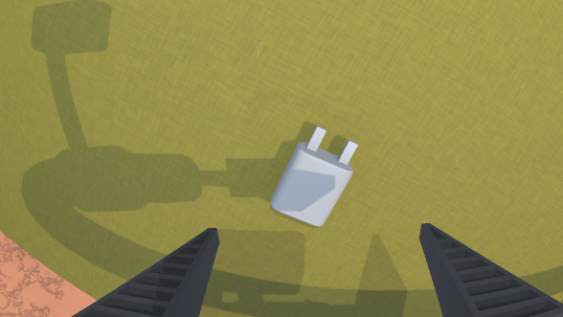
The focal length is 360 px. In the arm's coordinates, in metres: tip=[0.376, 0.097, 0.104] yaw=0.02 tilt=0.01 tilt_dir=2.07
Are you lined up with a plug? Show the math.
Plug: at (313, 180)
Spot straight below the gripper: (318, 176)
Offset right in the picture ≈ -0.003 m
Offset up in the picture ≈ -0.003 m
Picture right, in the arm's axes = (cos(yaw), sin(yaw)) = (cos(0.02), sin(0.02)) = (1.000, 0.020)
Picture up, in the arm's axes = (-sin(yaw), cos(yaw)) = (-0.020, 1.000)
Move = offset right × picture right + offset up × picture up = -0.003 × (1.000, 0.020) + (-0.003) × (-0.020, 1.000) = (-0.003, -0.003) m
Goal = tip + move = (0.376, 0.097) + (-0.003, -0.003) = (0.373, 0.094) m
Distance to move = √((-0.003)² + (-0.003)²) = 0.004 m
Lined up (within 0.02 m)? 0.004 < 0.02, so yes
